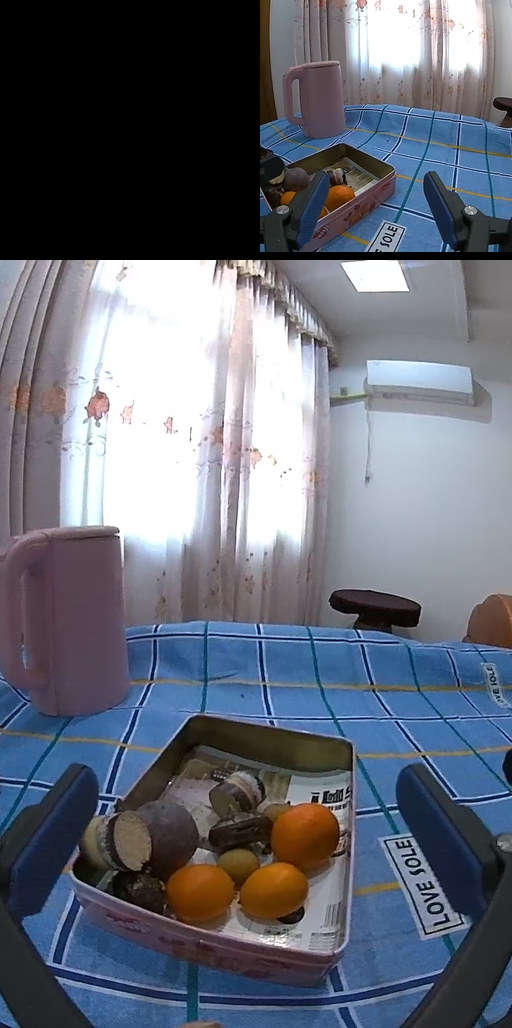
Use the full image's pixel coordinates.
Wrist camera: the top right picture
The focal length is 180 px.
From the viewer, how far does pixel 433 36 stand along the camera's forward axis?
4.480 feet

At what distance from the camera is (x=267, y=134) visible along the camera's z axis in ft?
1.50

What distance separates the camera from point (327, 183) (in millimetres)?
111

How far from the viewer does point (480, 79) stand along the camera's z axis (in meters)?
1.96

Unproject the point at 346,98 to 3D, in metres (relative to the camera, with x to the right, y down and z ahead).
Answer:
(-0.265, -0.182, 1.173)

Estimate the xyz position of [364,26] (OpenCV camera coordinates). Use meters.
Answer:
(-0.132, -0.658, 1.060)

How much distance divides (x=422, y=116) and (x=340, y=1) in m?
0.96

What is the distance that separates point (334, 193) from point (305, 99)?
0.33 meters

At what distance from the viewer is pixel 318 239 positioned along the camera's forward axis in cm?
18.2

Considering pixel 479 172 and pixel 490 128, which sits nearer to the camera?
pixel 479 172

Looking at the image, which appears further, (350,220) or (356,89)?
(356,89)

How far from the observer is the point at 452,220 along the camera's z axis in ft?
0.23

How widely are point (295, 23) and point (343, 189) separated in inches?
38.93

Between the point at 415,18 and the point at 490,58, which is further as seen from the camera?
the point at 490,58

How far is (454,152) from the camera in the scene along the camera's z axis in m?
0.42

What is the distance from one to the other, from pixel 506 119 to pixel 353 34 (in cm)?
185.9

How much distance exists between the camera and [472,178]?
0.32 metres
